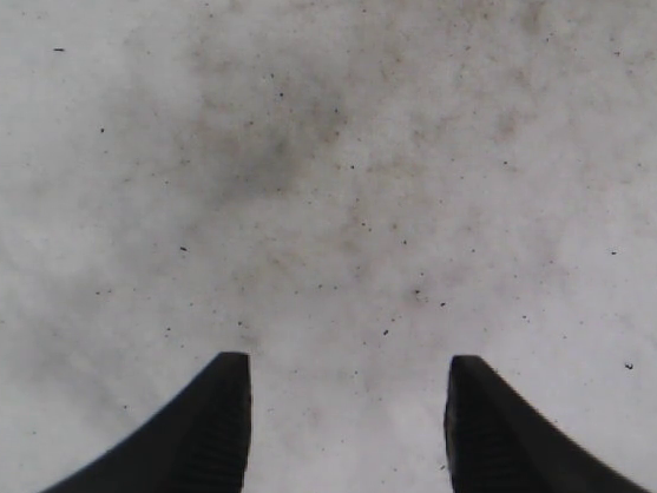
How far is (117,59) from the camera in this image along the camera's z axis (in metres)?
0.20

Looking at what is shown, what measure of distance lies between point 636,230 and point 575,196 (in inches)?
1.16

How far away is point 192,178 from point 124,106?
0.03 meters

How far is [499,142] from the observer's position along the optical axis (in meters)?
0.22

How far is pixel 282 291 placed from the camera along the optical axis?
0.21m

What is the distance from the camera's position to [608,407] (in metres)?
0.23

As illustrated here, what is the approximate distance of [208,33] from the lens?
7.94 inches

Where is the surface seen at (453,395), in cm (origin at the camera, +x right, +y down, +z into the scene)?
(2.4, 2.9, 11.4)

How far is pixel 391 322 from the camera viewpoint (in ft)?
0.70

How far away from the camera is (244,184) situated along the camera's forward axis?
204mm

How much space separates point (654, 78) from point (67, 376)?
24.4cm

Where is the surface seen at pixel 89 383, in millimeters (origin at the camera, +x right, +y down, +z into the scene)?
(-78, 45, 195)

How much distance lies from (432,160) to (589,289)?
8.0cm

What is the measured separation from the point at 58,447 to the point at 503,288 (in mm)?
163

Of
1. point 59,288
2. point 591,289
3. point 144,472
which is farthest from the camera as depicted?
point 591,289

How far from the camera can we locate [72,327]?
0.19 m

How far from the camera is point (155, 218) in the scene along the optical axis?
19.9cm

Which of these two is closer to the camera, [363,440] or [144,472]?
[144,472]

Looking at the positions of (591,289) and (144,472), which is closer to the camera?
(144,472)

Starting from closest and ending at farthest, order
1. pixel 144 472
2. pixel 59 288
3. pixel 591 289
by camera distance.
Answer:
pixel 144 472 → pixel 59 288 → pixel 591 289

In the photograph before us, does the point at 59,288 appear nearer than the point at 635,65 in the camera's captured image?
Yes

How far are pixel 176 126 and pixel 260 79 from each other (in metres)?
0.03

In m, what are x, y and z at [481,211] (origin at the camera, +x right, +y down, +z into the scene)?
(0.058, -0.013, 0.219)
